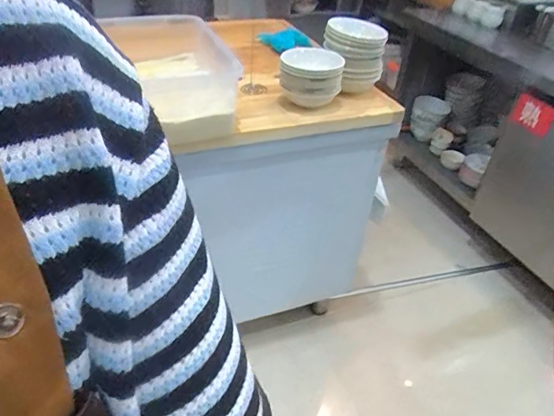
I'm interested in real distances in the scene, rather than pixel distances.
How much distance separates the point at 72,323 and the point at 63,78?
0.280 feet

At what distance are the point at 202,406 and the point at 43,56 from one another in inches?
6.32

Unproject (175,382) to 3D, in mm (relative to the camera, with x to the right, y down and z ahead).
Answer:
(-45, 77, 202)

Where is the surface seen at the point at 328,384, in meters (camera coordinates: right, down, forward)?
(0.172, 0.595, 1.547)

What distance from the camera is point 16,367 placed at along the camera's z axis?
0.480ft

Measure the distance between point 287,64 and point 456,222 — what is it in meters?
1.457

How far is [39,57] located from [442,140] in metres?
2.419

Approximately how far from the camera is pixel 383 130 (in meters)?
1.135

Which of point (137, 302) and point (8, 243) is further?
point (137, 302)

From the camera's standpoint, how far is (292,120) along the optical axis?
107.1cm

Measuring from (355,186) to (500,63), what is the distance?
0.938 m

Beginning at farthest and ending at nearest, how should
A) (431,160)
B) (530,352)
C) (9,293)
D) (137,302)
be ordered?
(431,160), (530,352), (137,302), (9,293)

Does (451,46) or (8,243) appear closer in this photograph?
(8,243)

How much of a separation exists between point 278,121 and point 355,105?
0.211m

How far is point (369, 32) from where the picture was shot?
1.125 metres

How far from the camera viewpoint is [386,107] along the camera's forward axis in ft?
3.790

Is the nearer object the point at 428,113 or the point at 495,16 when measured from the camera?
the point at 495,16

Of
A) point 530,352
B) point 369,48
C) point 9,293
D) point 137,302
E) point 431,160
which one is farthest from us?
point 431,160

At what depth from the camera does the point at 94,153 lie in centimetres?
15.8

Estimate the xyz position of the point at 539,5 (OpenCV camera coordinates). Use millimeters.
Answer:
(1246, -963, 2213)

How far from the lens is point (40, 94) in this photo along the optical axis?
15.7 cm

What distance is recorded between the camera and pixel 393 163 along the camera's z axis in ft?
8.297

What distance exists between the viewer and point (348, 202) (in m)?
1.289
